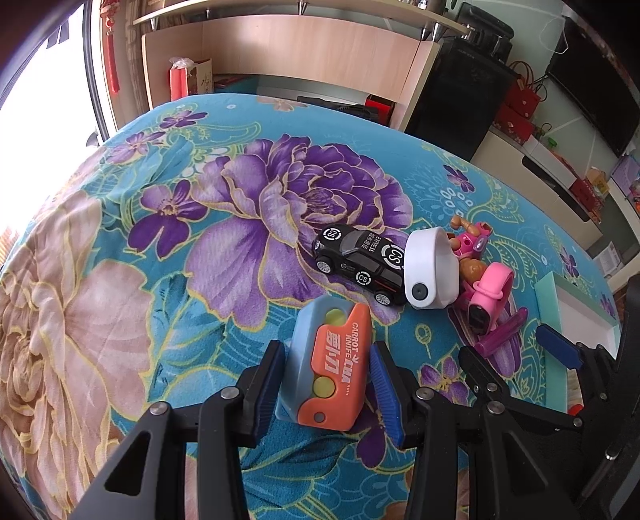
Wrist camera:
To bring the pink watch into the middle of the view after focusing on the black toy car, should I tell the operator to pan left or right?
right

Which way, left or right in the camera view, would the pink watch need to slide to close the horizontal gap with the black toy car?
left

